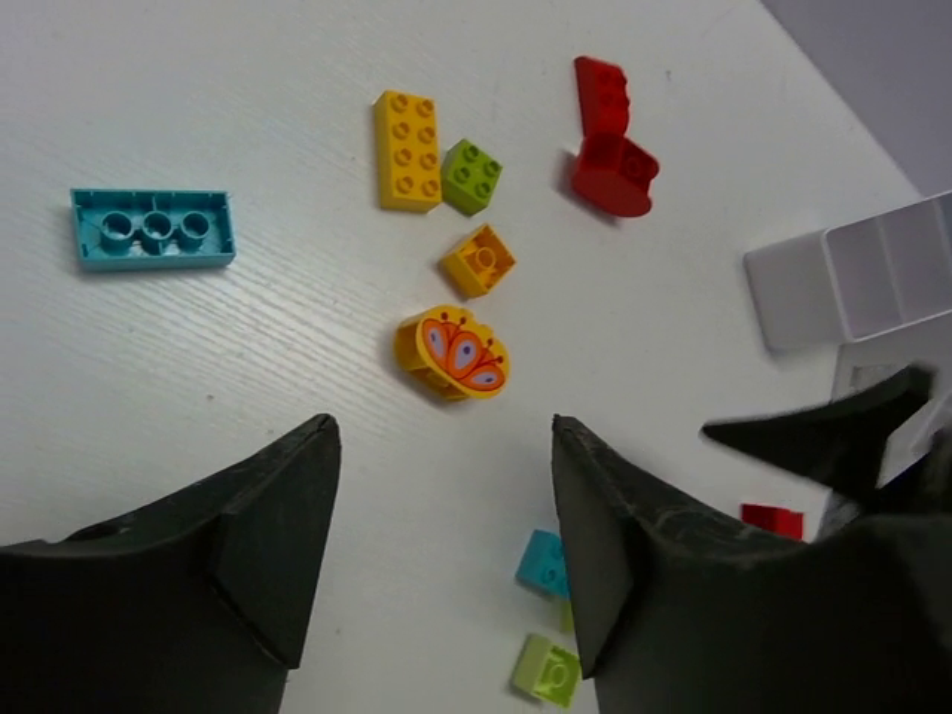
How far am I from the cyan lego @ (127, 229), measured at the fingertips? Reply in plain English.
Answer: 20.1 centimetres from the fingertips.
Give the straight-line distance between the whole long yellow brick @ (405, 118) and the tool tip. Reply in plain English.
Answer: Looks like 24.4 centimetres.
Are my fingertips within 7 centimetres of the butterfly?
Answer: No.
